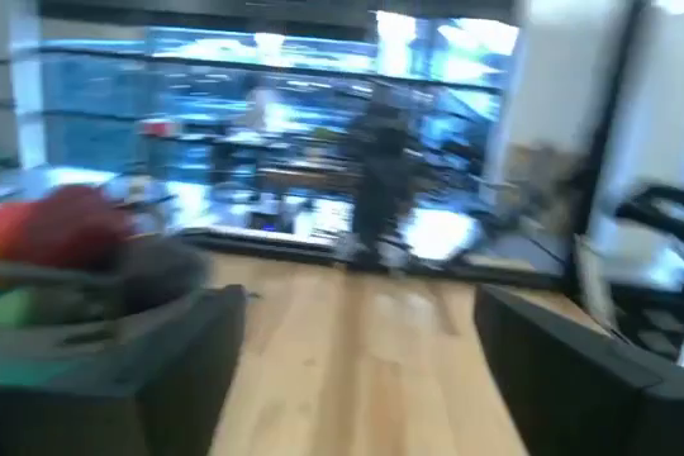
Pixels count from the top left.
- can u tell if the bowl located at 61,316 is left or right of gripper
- left
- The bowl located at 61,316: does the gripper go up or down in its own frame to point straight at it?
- down
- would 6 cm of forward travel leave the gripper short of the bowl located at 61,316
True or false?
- true
